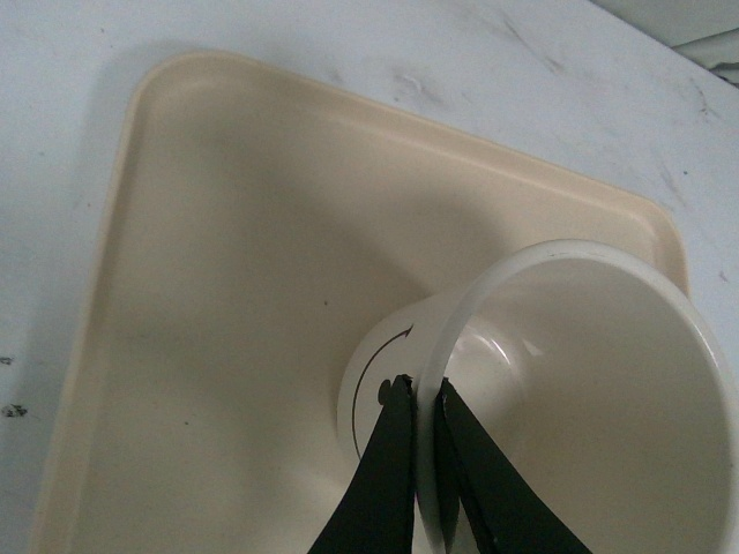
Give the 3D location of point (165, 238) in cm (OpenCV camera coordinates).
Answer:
(-7.1, -1.6, 16.0)

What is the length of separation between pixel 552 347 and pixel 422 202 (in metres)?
0.09

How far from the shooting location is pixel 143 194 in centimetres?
16.0

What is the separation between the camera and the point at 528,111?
0.842 ft

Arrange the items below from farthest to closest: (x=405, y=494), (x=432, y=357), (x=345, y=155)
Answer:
(x=345, y=155)
(x=432, y=357)
(x=405, y=494)

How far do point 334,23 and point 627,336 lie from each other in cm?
18.3

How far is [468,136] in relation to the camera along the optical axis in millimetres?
221

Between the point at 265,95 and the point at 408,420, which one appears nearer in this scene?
the point at 408,420

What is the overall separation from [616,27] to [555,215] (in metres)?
0.17

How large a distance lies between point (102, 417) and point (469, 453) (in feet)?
0.39

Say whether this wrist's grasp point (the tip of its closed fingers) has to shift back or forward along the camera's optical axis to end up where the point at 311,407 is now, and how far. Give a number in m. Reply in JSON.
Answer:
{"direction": "forward", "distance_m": 0.067}

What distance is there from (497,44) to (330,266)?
0.17 metres

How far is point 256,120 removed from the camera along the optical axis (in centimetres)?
18.5

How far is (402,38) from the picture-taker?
0.23m

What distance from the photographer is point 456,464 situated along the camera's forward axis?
74 millimetres

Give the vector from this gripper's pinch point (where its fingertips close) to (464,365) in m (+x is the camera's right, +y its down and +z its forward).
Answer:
(0.028, 0.010, 0.074)

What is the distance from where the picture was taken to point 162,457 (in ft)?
0.48

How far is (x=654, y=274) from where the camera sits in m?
0.11

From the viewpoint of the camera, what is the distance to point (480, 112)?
24.1cm

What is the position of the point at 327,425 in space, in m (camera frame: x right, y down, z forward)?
(-0.015, 0.052, 0.170)

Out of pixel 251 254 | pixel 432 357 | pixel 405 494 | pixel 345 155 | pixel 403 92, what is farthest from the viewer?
pixel 403 92

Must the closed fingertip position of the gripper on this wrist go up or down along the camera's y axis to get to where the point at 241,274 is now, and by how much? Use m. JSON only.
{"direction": "up", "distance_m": 0.025}

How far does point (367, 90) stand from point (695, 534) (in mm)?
199

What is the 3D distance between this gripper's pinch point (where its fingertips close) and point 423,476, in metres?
0.02

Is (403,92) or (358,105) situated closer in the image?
(358,105)

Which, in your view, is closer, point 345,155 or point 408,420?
point 408,420

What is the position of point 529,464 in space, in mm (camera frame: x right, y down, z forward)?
(59, 67, 169)
